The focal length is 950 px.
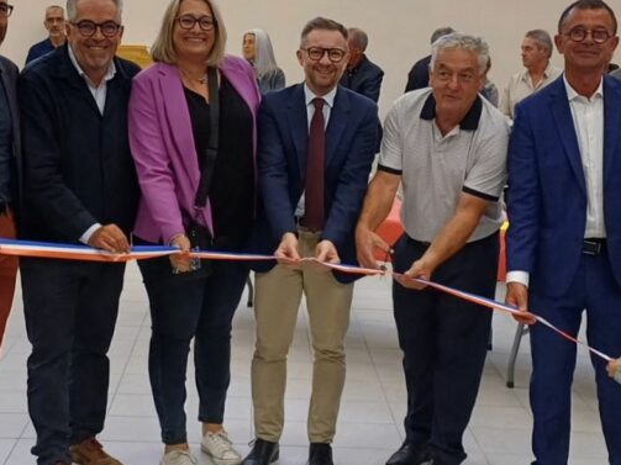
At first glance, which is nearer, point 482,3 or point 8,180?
point 8,180

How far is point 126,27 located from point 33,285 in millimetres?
7517

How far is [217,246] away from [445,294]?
2.82 ft

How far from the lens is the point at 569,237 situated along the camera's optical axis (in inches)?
131

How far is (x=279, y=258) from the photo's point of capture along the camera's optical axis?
3.43 meters

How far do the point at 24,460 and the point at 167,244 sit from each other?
1170mm

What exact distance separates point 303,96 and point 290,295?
743 mm

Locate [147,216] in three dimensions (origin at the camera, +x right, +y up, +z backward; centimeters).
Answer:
(-58, 6, -335)

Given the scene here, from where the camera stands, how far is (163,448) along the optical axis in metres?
4.00

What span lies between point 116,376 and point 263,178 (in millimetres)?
1932

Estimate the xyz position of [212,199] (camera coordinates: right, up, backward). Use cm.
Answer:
(-36, 12, -343)

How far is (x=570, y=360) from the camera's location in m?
3.45

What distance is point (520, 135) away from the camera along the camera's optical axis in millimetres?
3393

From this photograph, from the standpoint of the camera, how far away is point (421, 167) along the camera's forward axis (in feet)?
11.6

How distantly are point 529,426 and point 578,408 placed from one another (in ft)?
1.59

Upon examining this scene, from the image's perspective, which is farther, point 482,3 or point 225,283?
point 482,3

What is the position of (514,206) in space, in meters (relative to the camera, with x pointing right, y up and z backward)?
(0.72, 0.10, -3.39)

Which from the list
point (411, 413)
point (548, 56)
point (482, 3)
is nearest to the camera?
point (411, 413)

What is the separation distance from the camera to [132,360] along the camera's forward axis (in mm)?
5197

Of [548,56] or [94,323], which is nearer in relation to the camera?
[94,323]

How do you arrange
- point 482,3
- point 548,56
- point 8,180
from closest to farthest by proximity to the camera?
point 8,180 < point 548,56 < point 482,3

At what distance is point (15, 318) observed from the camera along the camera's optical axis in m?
5.88

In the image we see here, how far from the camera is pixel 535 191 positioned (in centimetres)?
336
